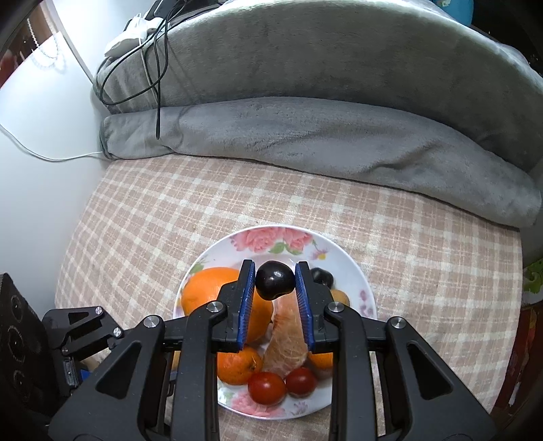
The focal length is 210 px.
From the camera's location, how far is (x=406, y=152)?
18.6 cm

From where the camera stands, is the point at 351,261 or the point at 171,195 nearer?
the point at 351,261

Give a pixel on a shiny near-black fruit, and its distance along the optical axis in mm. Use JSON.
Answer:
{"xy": [274, 279], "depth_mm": 111}

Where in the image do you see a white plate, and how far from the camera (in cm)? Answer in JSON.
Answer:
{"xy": [343, 267], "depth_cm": 16.5}

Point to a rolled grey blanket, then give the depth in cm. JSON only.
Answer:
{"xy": [322, 135], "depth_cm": 22.3}

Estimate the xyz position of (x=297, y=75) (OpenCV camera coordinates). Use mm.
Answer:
(28, -158, 199)

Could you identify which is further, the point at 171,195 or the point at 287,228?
the point at 171,195

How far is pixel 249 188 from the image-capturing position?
0.261 metres

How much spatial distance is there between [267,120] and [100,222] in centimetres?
35.6

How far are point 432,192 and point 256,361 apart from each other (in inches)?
9.92

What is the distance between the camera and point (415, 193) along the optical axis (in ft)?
0.691

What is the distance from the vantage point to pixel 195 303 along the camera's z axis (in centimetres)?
13.4

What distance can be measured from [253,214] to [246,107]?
0.450 ft

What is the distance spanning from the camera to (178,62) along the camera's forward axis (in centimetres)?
21.4

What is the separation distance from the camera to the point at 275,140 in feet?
0.787

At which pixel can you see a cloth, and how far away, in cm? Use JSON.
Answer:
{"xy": [142, 217], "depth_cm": 27.9}

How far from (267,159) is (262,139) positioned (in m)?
0.028

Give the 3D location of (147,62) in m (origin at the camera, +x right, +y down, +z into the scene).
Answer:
(-0.198, -0.238, 0.217)

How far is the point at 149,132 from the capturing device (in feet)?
1.037

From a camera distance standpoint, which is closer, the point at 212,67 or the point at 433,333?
the point at 433,333

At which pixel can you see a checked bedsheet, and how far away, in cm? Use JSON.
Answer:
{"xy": [237, 203], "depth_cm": 25.4}

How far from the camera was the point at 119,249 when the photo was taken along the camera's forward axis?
0.260 m
